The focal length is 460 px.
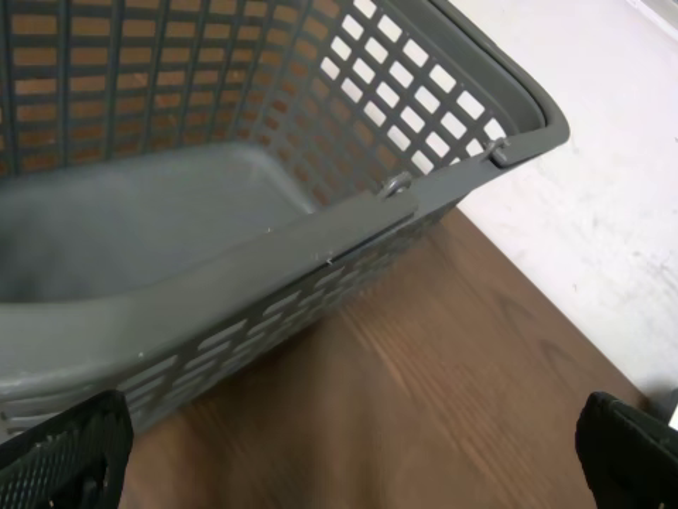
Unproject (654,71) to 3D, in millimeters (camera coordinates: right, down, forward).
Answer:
(384, -222, 537)

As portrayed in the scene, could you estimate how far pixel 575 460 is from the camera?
0.513 m

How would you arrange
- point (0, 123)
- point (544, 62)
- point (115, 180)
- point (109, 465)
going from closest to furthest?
point (109, 465), point (0, 123), point (115, 180), point (544, 62)

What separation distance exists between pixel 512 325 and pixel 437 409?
207 millimetres

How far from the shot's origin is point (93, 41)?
1.121 ft

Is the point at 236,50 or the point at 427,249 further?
the point at 427,249

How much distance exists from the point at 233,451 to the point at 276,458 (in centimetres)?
3.5

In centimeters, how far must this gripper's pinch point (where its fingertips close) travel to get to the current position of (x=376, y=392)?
37.2

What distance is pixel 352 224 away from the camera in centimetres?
15.3

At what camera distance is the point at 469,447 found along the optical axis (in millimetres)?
460

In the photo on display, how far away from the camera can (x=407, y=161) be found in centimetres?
42.6

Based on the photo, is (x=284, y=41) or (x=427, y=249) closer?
(x=284, y=41)

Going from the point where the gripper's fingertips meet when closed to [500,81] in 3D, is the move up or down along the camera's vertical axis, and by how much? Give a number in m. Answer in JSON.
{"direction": "up", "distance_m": 0.172}

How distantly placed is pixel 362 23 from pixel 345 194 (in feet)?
0.538

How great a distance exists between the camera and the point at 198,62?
417mm

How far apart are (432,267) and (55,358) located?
559 mm

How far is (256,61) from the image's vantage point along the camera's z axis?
45.9 centimetres

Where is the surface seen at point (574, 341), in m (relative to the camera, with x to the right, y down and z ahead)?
(0.347, 0.128, 0.661)

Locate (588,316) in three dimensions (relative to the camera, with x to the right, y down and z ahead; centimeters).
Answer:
(37.7, 9.3, 67.5)

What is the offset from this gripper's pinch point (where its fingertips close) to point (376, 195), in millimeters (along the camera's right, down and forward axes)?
(11, -55, 69)

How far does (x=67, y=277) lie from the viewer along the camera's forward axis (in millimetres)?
358

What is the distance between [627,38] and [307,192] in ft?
1.434

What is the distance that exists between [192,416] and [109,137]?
25.2 centimetres

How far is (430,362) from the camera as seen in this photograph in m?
0.506

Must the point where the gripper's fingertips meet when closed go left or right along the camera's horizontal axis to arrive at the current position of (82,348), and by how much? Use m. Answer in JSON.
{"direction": "left", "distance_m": 0.052}

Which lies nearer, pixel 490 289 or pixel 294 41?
pixel 294 41

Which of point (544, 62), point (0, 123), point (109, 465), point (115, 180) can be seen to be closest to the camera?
point (109, 465)
